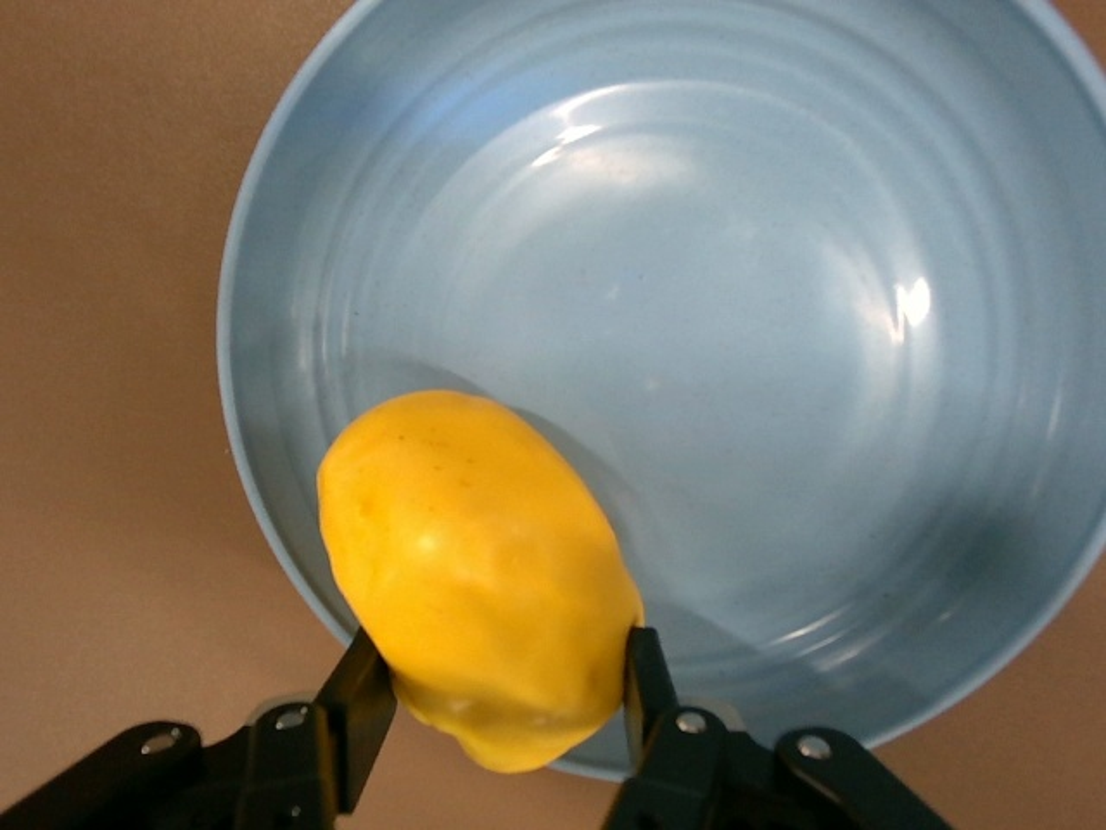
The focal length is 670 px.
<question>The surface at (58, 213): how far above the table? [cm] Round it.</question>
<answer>0 cm</answer>
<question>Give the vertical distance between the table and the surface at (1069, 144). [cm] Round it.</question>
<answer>2 cm</answer>
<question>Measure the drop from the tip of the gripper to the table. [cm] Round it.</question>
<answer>3 cm</answer>
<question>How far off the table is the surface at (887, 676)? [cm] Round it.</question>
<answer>2 cm</answer>
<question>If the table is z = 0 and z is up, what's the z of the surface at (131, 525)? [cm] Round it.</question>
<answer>0 cm</answer>
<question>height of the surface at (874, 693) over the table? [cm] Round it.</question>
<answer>2 cm</answer>
